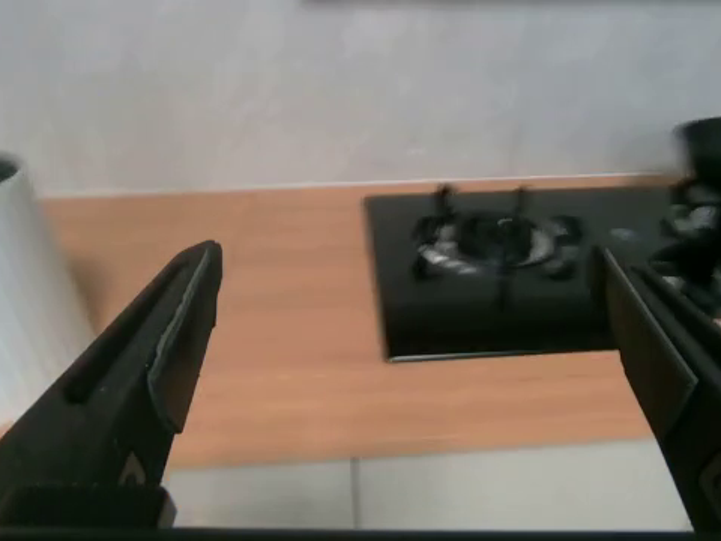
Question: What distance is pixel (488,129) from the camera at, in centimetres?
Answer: About 90.5 centimetres

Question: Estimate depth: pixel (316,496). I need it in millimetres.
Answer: About 498 millimetres

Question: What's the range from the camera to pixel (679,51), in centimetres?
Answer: About 85.1 centimetres

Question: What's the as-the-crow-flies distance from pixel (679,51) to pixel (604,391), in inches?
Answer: About 29.6 inches

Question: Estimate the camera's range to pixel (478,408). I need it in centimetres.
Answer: About 41.2 centimetres

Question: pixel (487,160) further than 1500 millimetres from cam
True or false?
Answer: False

